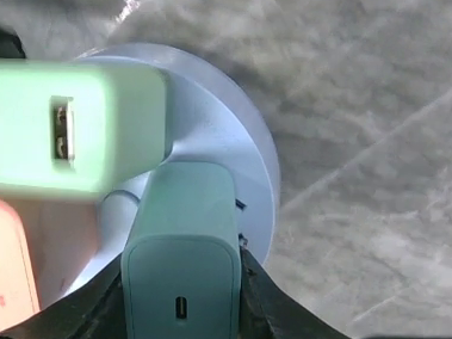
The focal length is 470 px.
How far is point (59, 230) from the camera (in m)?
0.13
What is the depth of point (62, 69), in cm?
8.9
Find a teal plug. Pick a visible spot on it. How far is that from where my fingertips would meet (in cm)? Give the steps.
Where the fingertips would meet: pixel (186, 257), depth ≈ 14.9 cm
Teal plug: pixel (179, 262), depth ≈ 10.7 cm
Ahead = object depth - fingertip depth = 10.7 - 14.9 = -4.2 cm
Right of the fingertips ≈ 0.0 cm
Down from the fingertips ≈ -0.4 cm
Total distance = √(ahead² + right² + down²) = √((-4.2)² + 0.0² + (-0.4)²) = 4.2 cm
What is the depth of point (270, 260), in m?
0.23
